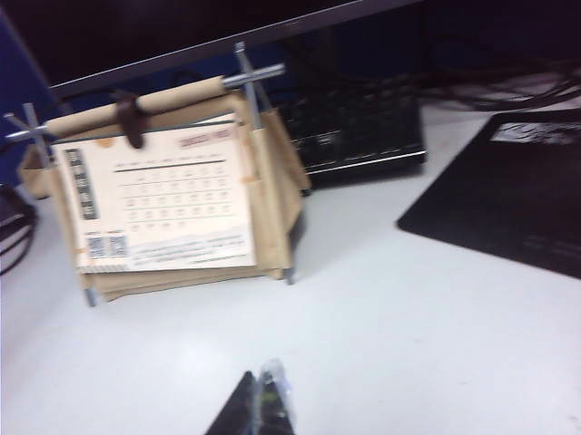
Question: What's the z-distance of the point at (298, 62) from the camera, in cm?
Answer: 49.1 cm

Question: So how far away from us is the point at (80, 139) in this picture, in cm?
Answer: 33.5 cm

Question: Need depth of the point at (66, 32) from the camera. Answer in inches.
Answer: 18.5 in

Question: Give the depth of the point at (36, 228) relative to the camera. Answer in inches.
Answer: 21.5 in

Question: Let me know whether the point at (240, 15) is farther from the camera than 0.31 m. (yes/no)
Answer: yes

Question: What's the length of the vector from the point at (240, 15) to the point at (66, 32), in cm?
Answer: 20.7 cm

